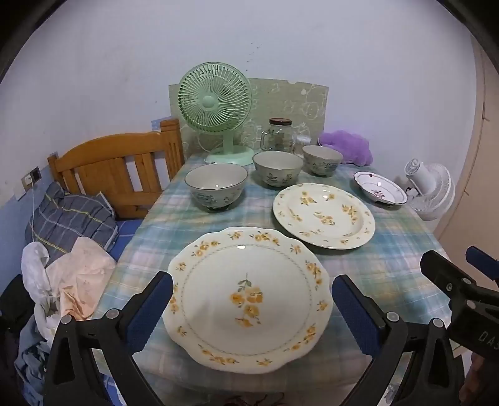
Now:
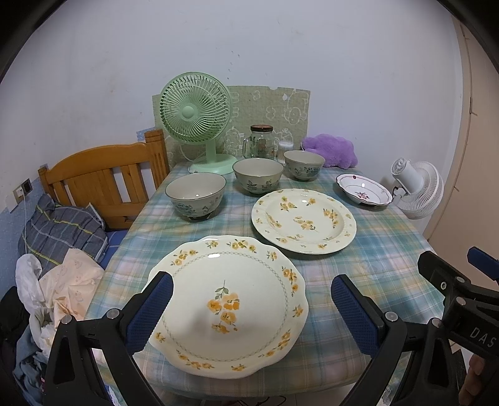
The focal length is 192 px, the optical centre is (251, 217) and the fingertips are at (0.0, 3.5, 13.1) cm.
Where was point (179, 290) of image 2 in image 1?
[200, 282]
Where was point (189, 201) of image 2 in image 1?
[210, 191]
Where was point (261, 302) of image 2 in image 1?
[284, 296]
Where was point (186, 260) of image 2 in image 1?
[207, 252]
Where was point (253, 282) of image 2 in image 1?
[276, 275]
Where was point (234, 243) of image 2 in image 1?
[257, 235]
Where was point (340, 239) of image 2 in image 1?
[360, 235]
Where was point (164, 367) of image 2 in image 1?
[183, 362]
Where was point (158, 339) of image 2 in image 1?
[179, 332]
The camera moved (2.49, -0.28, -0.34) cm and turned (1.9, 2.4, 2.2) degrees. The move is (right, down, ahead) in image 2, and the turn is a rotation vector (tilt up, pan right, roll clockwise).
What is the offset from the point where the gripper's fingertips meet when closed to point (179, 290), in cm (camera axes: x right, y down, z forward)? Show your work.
Match in image 1: (200, 282)
Lens distortion: too large to triangulate
Depth: about 24.3 cm
Right of the camera: about -10.1 cm
Down from the camera: about 10.2 cm
From the fingertips = (right, down, depth) - fingertips = (-10.1, 10.2, 24.3) - (0.0, 3.5, 13.1) = (-10.1, 6.7, 11.2) cm
If I closed now, would that point be between the fingertips? no
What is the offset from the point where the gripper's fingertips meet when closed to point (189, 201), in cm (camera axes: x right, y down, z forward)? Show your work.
Match in image 1: (210, 191)
Lens distortion: too large to triangulate
Depth: about 32.7 cm
Right of the camera: about -10.9 cm
Down from the camera: about -2.9 cm
From the fingertips = (right, down, depth) - fingertips = (-10.9, -2.9, 32.7) - (0.0, 3.5, 13.1) = (-10.9, -6.4, 19.6) cm
If I closed now, would that point be between the fingertips? no
